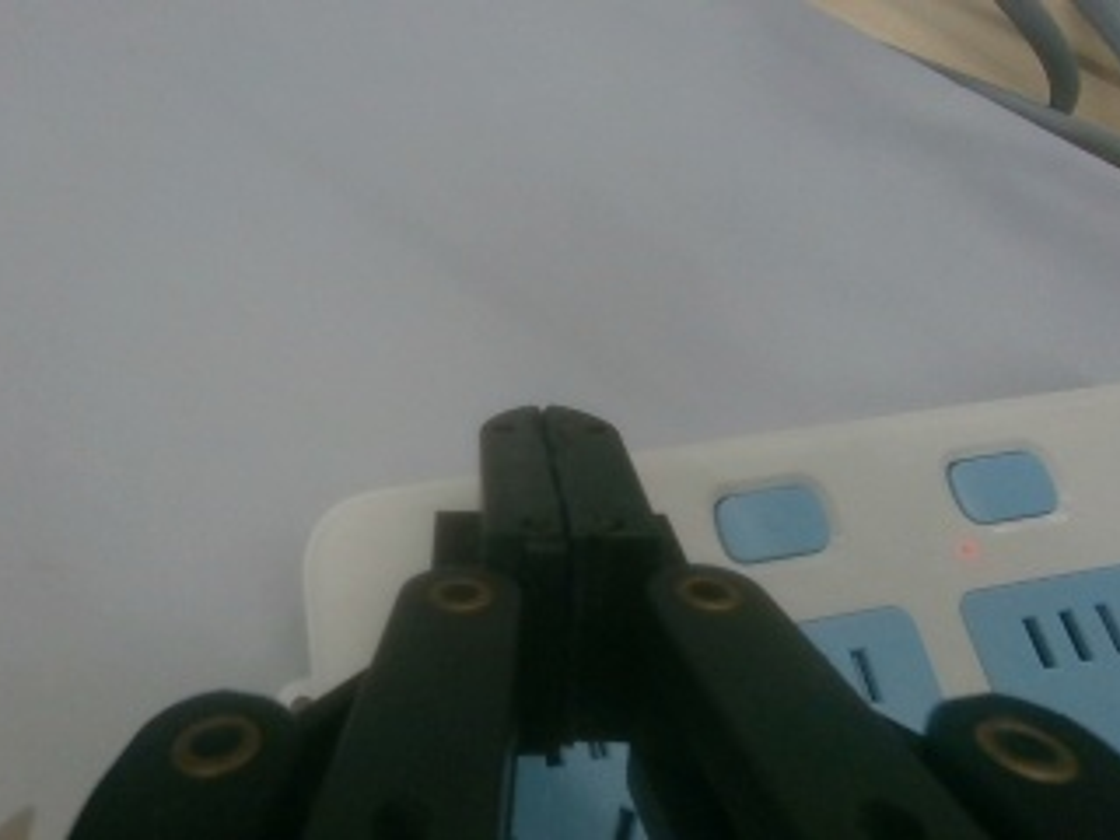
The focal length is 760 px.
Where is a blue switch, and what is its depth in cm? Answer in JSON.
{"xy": [1002, 488], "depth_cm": 12.7}
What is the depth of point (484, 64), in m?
0.199
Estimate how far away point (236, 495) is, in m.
0.149
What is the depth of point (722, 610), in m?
0.069
